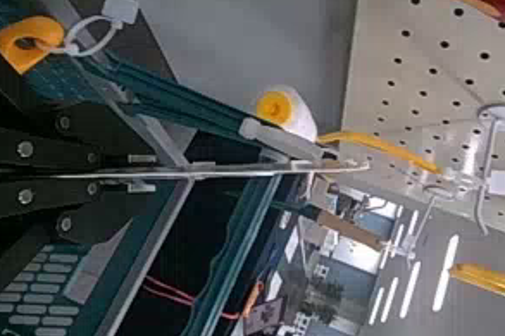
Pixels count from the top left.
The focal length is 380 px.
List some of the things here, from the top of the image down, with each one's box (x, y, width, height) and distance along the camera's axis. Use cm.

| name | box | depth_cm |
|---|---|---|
| white cable tie | [36, 16, 88, 41] | 18.2 |
| white and yellow bottle | [255, 86, 62, 55] | 27.0 |

